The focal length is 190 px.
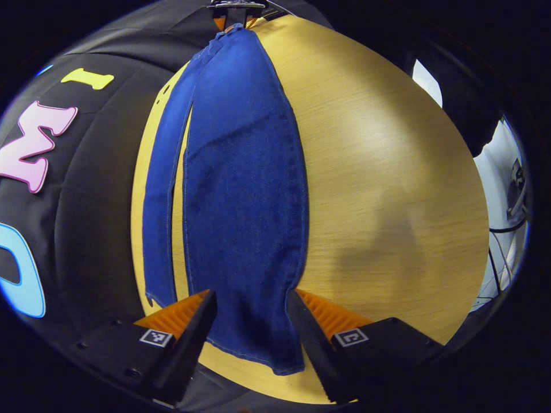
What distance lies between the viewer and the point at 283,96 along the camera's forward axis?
17.0cm

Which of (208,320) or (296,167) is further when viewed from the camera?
(296,167)

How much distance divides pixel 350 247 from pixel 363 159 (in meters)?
0.075

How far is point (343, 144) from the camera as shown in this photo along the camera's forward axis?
0.134m

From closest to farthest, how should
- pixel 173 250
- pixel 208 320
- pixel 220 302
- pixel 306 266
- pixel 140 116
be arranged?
pixel 208 320, pixel 306 266, pixel 220 302, pixel 173 250, pixel 140 116

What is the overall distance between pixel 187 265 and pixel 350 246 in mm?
219

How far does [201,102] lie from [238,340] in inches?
16.83

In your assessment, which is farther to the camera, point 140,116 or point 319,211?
point 140,116

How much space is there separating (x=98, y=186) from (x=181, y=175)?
397 millimetres

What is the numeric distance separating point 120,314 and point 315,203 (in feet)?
2.111

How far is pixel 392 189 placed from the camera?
0.363ft

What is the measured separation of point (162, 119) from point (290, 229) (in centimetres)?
51.3

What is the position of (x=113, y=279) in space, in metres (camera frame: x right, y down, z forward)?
(-0.475, 0.251, 0.345)

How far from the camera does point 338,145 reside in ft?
0.447

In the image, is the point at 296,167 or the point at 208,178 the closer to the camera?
the point at 296,167

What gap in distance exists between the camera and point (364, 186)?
0.123 metres

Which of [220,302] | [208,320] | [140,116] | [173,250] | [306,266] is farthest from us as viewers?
[140,116]

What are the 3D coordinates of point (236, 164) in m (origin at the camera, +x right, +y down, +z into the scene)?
(-0.043, -0.053, 0.195)

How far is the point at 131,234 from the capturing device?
0.462 m

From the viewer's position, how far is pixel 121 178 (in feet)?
1.510

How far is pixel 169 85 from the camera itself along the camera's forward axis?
527 mm

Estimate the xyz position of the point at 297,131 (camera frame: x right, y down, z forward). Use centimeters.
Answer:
(2.2, -8.0, 15.8)

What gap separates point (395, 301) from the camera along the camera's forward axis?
0.315ft
